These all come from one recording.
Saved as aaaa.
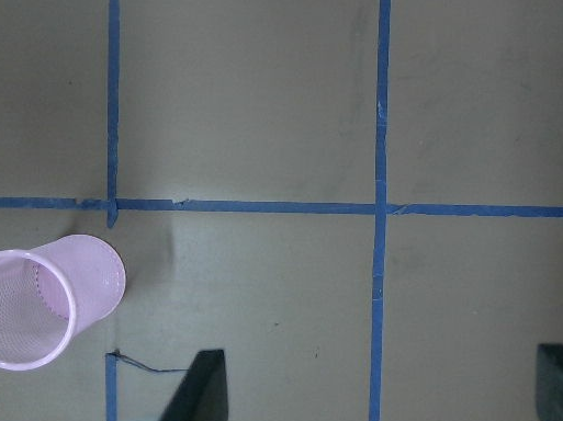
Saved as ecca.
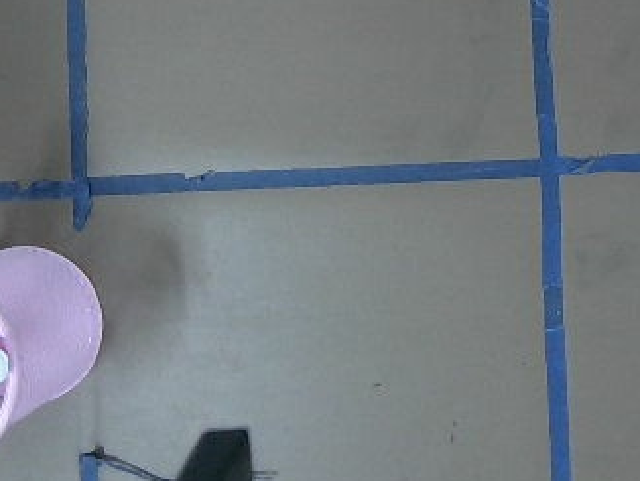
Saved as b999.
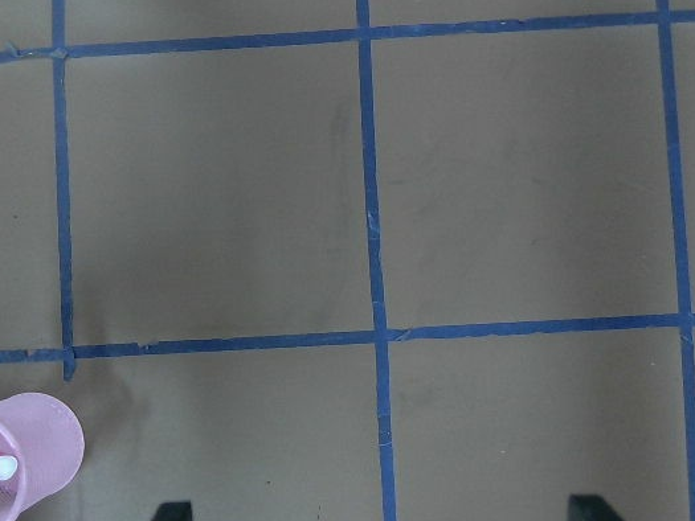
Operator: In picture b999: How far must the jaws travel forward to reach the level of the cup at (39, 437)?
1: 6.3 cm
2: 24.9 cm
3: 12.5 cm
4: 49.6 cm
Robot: 2
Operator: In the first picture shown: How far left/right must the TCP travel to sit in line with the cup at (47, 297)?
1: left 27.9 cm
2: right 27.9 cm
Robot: 1
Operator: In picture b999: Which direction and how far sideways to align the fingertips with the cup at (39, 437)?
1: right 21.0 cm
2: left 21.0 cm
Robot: 2
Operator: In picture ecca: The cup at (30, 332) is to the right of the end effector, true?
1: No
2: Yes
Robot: 1
